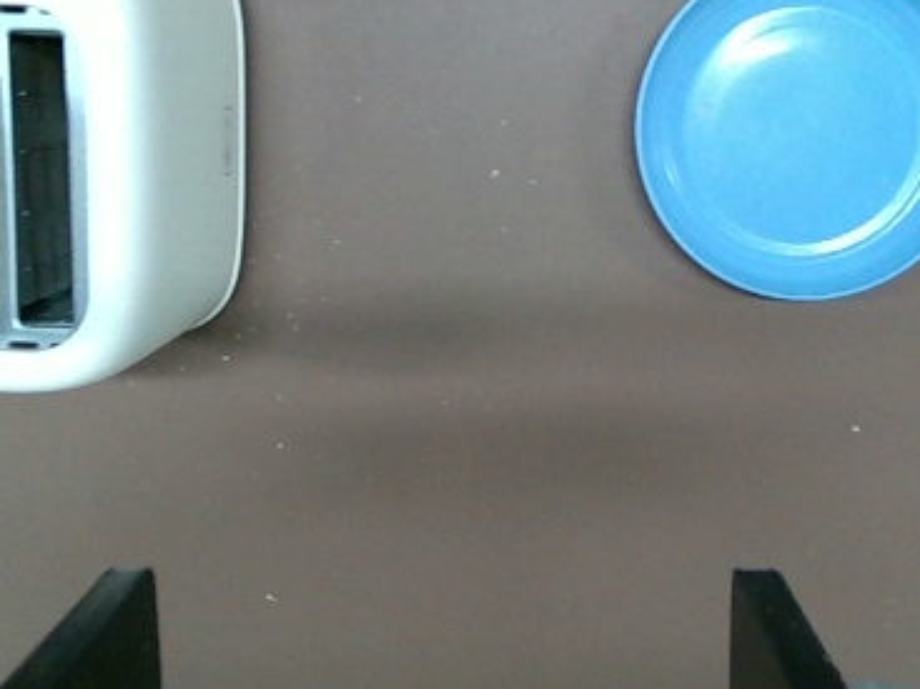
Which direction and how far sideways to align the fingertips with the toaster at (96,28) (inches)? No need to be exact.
left: 7 inches
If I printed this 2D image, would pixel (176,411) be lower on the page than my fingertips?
no
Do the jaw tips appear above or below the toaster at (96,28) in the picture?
below
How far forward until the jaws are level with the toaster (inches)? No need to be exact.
approx. 10 inches
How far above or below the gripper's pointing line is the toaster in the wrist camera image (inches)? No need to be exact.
up: 5 inches
